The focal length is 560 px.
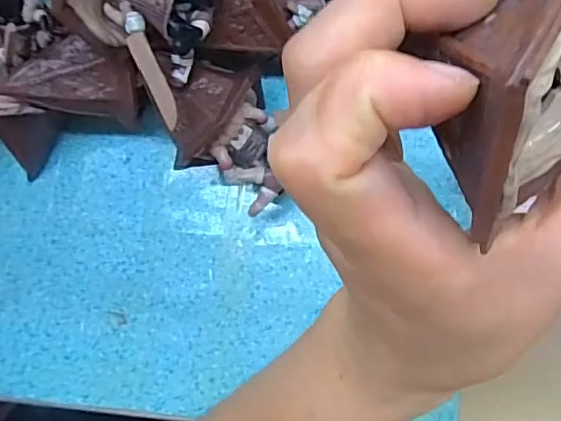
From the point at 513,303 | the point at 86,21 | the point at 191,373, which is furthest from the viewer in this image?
the point at 191,373

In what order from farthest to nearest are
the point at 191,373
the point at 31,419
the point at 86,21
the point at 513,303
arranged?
the point at 31,419 → the point at 191,373 → the point at 86,21 → the point at 513,303

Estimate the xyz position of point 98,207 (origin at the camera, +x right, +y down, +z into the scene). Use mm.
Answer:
(-106, -3, 356)

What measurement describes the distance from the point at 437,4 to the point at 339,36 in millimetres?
22

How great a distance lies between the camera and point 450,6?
4.54 inches

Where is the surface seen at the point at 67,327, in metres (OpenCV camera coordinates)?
(-0.122, 0.068, 0.356)

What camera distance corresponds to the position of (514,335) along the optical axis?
151 mm

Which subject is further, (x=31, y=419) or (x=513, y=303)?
(x=31, y=419)

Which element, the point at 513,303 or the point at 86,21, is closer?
the point at 513,303

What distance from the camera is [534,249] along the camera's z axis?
0.141 meters

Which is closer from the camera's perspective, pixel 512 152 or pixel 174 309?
pixel 512 152

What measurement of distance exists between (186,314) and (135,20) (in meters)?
0.165

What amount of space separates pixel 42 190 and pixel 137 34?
14.6 centimetres

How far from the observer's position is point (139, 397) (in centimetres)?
34.2

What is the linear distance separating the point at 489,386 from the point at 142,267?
20.9 centimetres

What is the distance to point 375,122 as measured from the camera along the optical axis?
10.5 cm

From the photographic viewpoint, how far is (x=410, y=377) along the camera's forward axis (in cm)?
17.3

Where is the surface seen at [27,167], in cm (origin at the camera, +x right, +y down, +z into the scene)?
(-15.0, -2.7, 36.4)

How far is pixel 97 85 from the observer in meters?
0.301

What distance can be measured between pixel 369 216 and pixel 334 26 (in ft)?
0.134

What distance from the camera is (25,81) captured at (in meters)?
0.299

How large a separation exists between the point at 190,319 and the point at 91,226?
8.2cm

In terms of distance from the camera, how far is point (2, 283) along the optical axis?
0.367m
